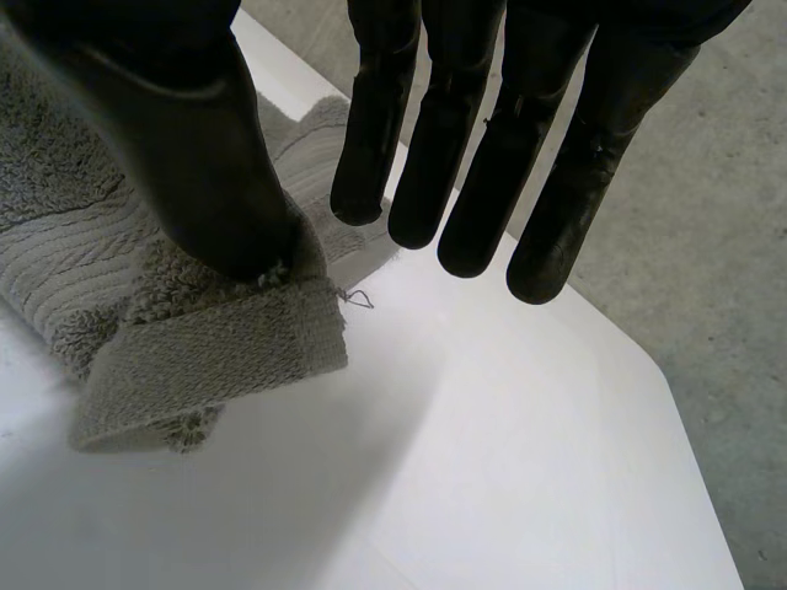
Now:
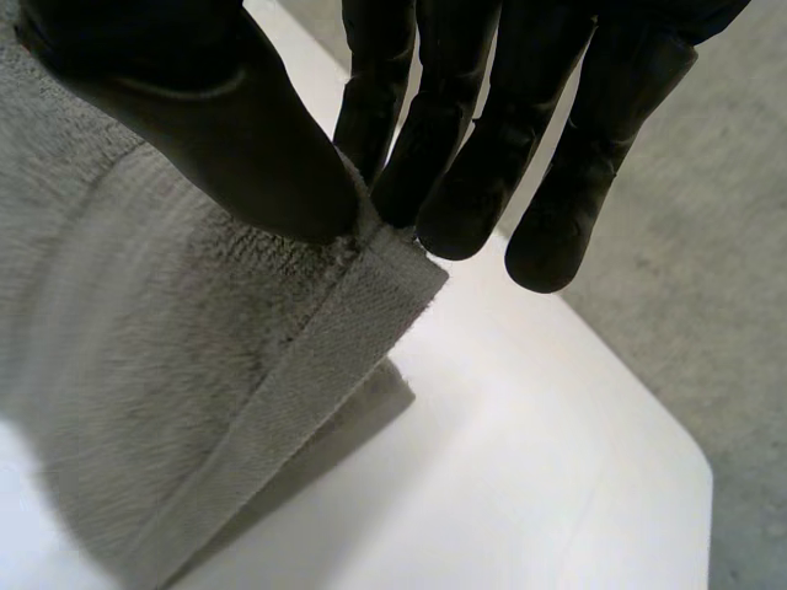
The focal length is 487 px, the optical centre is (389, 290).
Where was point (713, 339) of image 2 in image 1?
[652, 250]
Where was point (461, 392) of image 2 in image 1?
[455, 316]
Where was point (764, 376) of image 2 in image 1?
[697, 277]
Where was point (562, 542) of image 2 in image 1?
[586, 447]
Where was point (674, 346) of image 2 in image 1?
[617, 262]
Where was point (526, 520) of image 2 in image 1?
[551, 431]
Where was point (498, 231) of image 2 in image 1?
hidden
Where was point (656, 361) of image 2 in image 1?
[601, 280]
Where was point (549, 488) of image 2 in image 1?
[558, 399]
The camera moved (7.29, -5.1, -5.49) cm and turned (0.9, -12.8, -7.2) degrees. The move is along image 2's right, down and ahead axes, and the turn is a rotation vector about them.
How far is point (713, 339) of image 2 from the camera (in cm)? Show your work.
Same point in image 1: (652, 250)
Lens distortion: small
With the camera's turn undone = (652, 250) rotated by (-0.9, 12.8, 7.2) degrees = (818, 298)
Parallax in x = 818 - 713 = 105 px
Pixels from centre = 818 - 389 = 429 px
Depth = (focal length * move right - pixels from centre * move ahead) / parallax = (487 * 7.29 - 429 * (-5.49)) / 105 = (3550.23 - (-2355.21)) / 105 = 5905.44 / 105 = 56.2 cm
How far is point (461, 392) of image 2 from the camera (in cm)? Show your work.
Same point in image 1: (455, 316)
Lens distortion: small
With the camera's turn undone = (455, 316) rotated by (-0.9, 12.8, 7.2) degrees = (566, 341)
Parallax in x = 566 - 461 = 105 px
Pixels from centre = 566 - 389 = 177 px
Depth = (focal length * move right - pixels from centre * move ahead) / parallax = (487 * 7.29 - 177 * (-5.49)) / 105 = (3550.23 - (-971.73)) / 105 = 4521.96 / 105 = 43.1 cm
